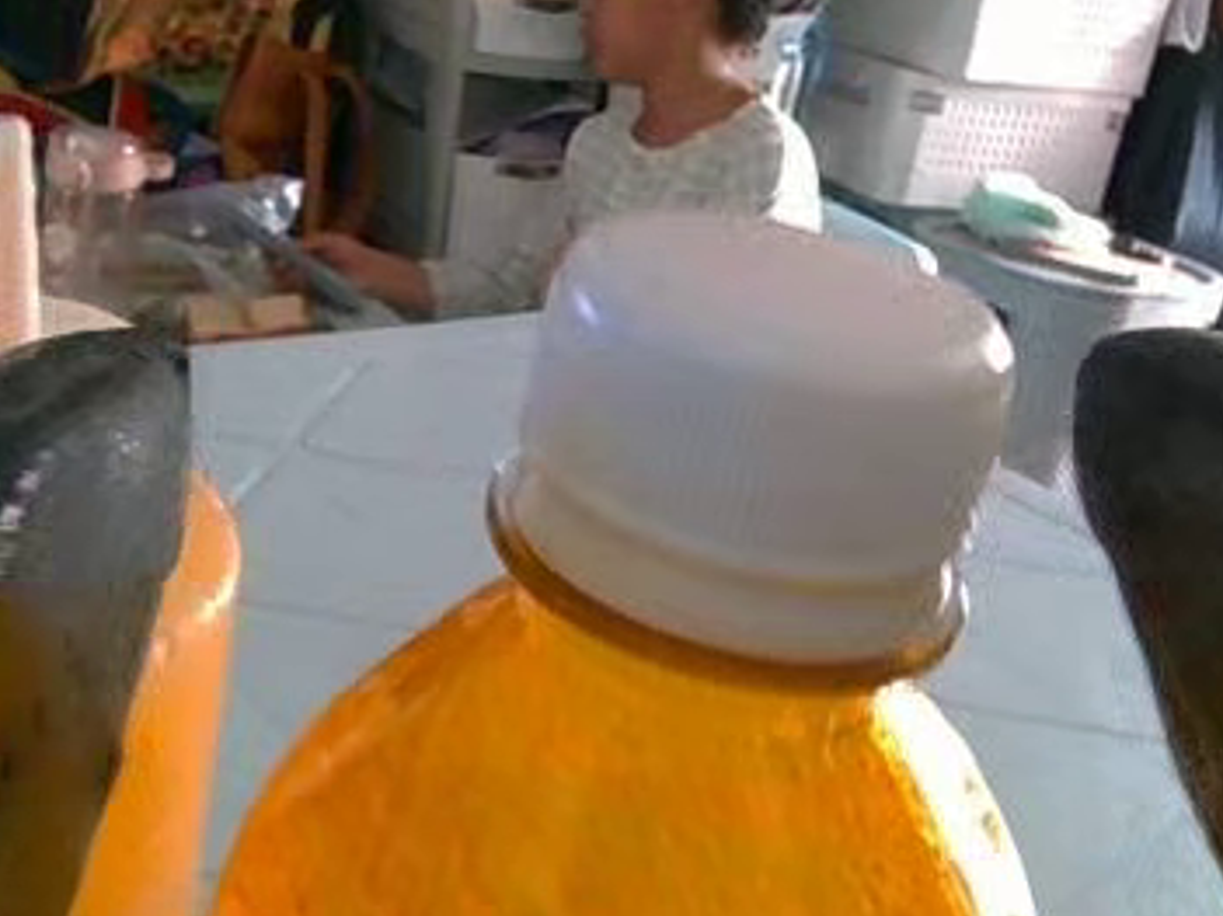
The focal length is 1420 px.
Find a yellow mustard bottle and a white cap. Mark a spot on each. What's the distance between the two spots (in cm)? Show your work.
Yellow mustard bottle: pixel (642, 858), depth ~ 8.6 cm
White cap: pixel (750, 468), depth ~ 7.7 cm
Difference in the image plane ~ 2.6 cm
Depth difference = 8.6 - 7.7 = 0.9 cm
Straight-line distance = sqrt(difference in the image plane**2 + depth difference**2) = sqrt(2.6**2 + 0.9**2) = 2.8 cm
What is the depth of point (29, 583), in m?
0.068
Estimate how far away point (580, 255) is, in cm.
8.5
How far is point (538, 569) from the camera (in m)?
0.085
